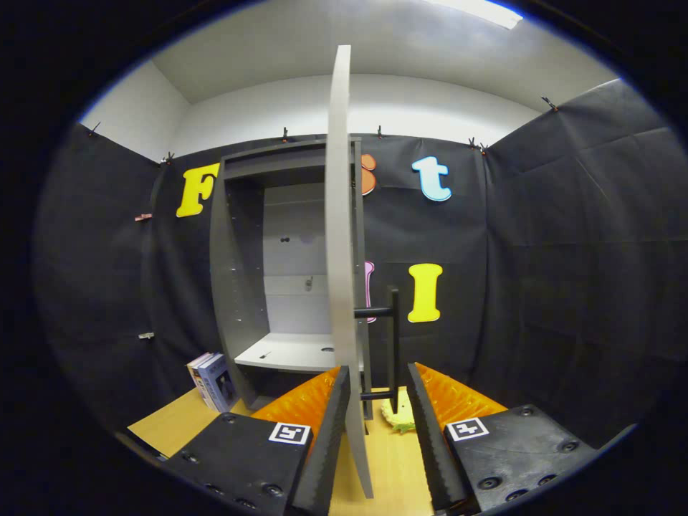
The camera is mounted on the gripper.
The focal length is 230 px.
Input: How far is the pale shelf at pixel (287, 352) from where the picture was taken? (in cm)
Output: 59.6
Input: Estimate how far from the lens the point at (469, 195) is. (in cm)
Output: 97.9
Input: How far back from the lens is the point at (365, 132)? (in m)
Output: 1.020
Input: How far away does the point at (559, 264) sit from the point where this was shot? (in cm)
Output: 57.1
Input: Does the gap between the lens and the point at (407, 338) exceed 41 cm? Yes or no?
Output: Yes
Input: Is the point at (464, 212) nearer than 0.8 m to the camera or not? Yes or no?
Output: No
